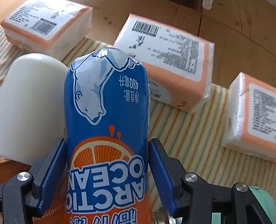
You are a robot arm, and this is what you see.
**Question:** How far back from the lens is the white cup @ (30, 109)? A rough figure will do.
**Answer:** 12 cm

**Question:** Report the depth value at the spot at (132, 78). A rough figure will do.
**Answer:** 11 cm

**Question:** Distance of the white cup @ (30, 109) relative to the blue-and-orange Arctic Ocean cup @ (106, 126)? A rough figure will do.
**Answer:** 7 cm

**Question:** Which one is deeper in the image, the blue-and-orange Arctic Ocean cup @ (106, 126) or the spot at (252, 32)?
**Answer:** The spot at (252, 32)

**Question:** The spot at (9, 177) closer than the spot at (60, 98)?
**Answer:** Yes

**Question:** The spot at (44, 98) vs the spot at (76, 78), which is nearer the lens?
**Answer:** The spot at (76, 78)

**Question:** Depth of the spot at (99, 53) from the viewer? A rough figure will do.
**Answer:** 11 cm

